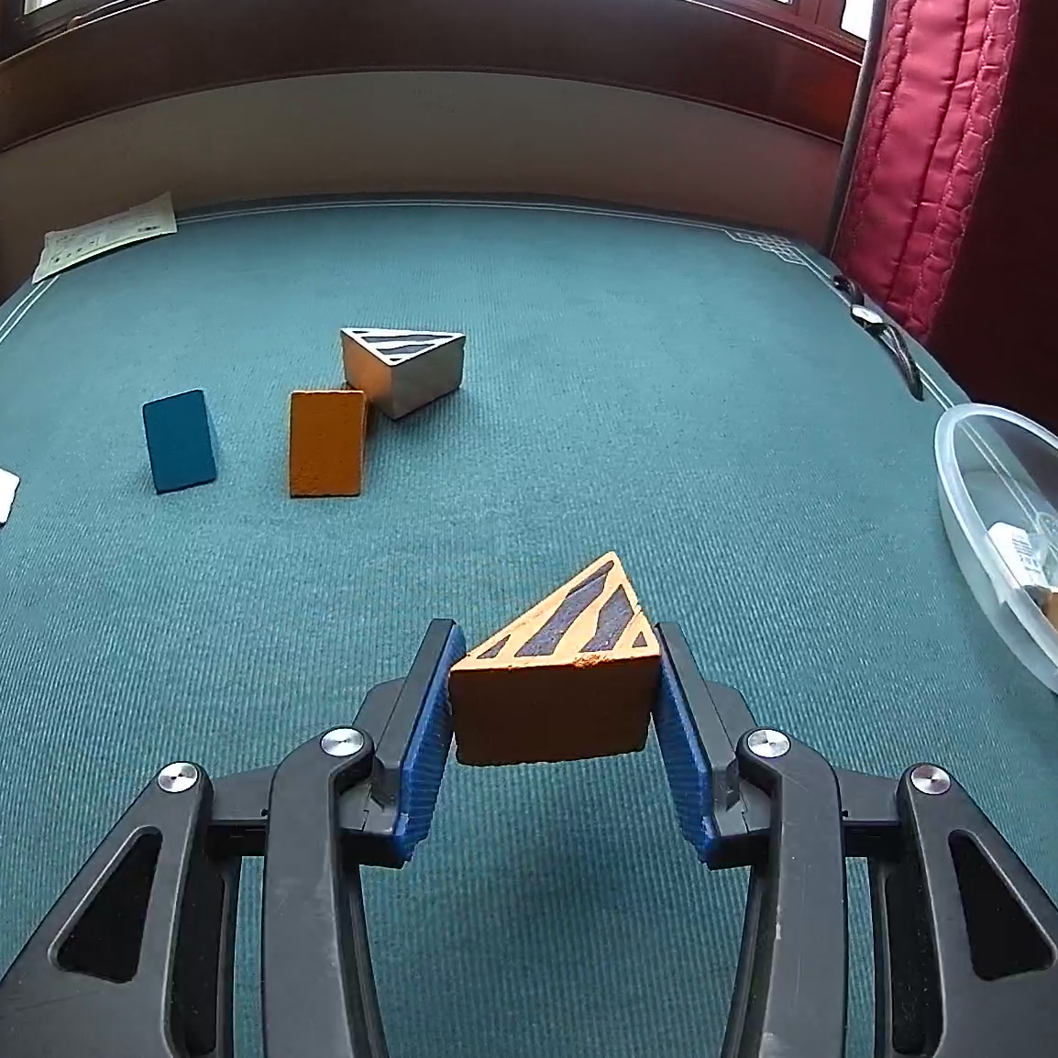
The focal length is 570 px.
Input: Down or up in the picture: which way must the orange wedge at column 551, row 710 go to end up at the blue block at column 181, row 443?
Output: up
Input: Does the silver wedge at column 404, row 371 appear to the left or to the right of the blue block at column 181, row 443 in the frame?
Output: right
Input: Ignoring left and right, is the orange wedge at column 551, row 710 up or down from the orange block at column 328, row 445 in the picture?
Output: down
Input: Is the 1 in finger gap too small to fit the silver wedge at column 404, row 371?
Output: yes
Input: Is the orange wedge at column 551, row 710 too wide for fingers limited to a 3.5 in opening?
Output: no
